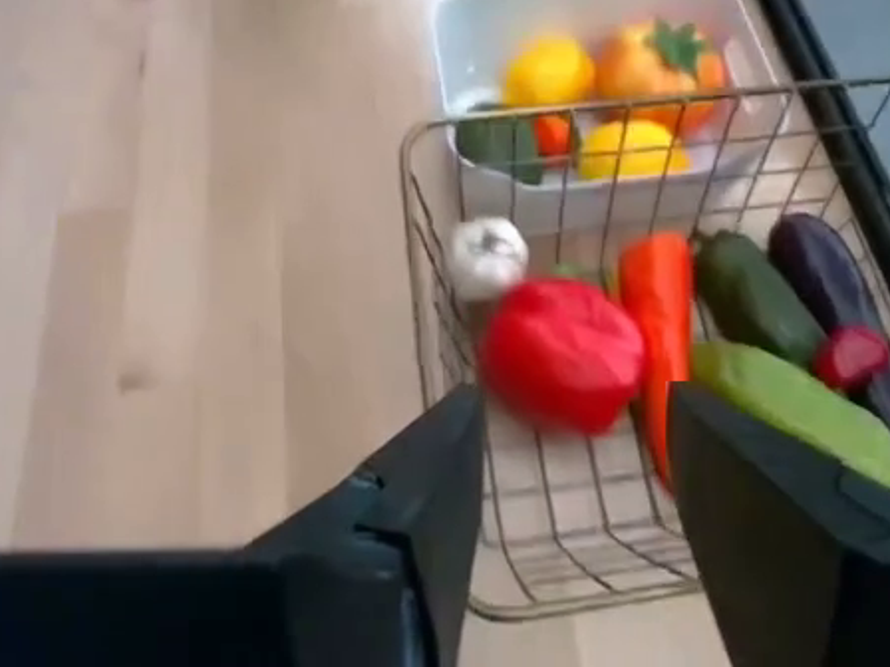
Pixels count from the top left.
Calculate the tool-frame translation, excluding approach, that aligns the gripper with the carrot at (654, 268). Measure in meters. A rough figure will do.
Right by 0.07 meters; down by 0.05 meters
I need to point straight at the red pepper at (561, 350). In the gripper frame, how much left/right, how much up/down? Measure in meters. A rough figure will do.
Right by 0.02 meters; down by 0.07 meters
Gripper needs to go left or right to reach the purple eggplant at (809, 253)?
Right
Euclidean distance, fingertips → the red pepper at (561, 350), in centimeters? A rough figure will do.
20 centimeters
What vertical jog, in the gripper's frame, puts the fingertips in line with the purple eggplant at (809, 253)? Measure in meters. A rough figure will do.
Down by 0.05 meters
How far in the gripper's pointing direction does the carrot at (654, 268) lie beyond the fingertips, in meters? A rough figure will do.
0.25 meters
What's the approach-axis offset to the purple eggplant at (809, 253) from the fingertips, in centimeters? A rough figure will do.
27 centimeters
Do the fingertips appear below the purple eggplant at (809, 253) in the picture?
Yes
